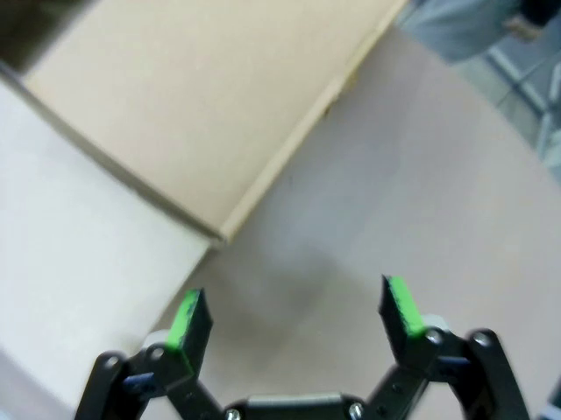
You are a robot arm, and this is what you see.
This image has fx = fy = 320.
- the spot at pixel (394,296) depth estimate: 12 centimeters
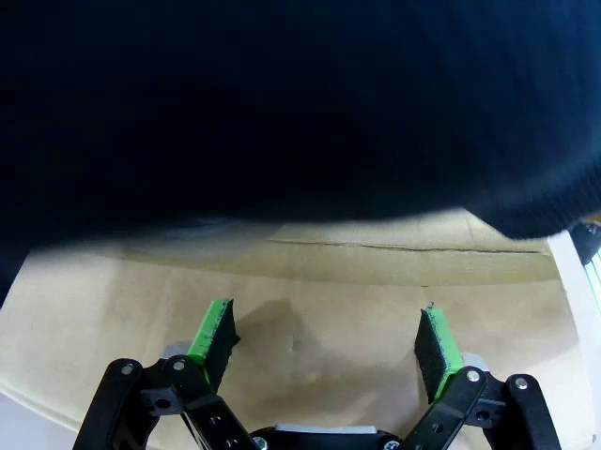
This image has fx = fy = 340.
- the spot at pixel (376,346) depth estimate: 15 centimeters
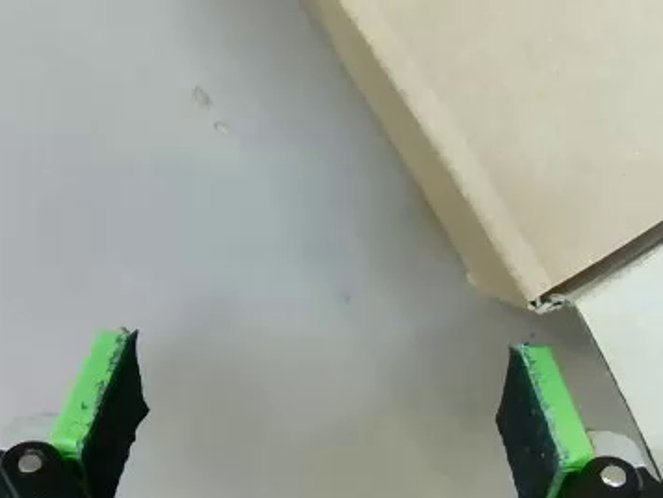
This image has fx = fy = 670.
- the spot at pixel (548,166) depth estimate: 14 centimeters
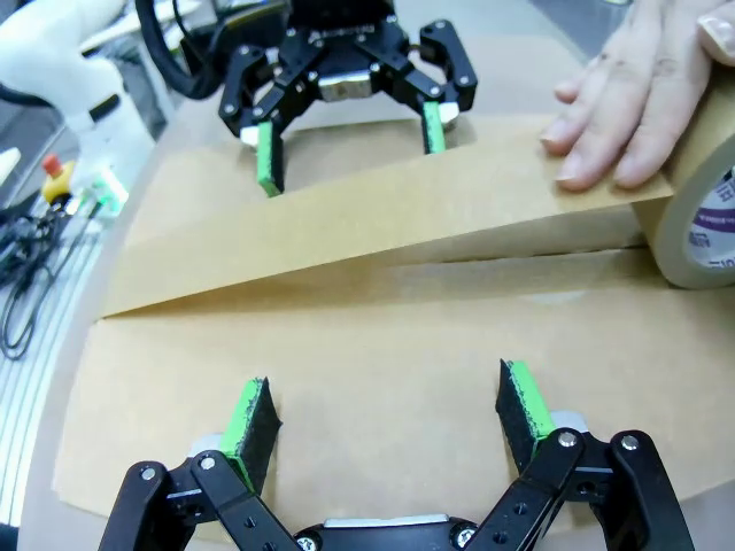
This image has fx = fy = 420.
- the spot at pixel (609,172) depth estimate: 18 centimeters
